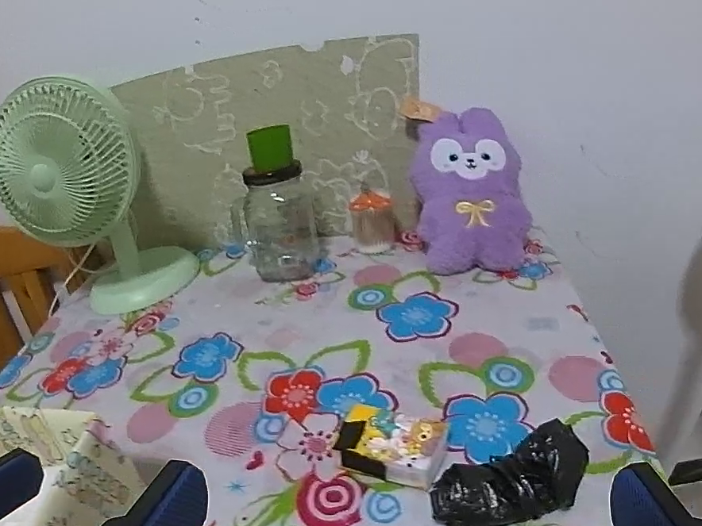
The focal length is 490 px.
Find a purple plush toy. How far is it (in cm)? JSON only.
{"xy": [475, 221], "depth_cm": 55.0}
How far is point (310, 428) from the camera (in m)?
0.379
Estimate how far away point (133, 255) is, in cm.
59.6
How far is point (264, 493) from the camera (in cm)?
32.5
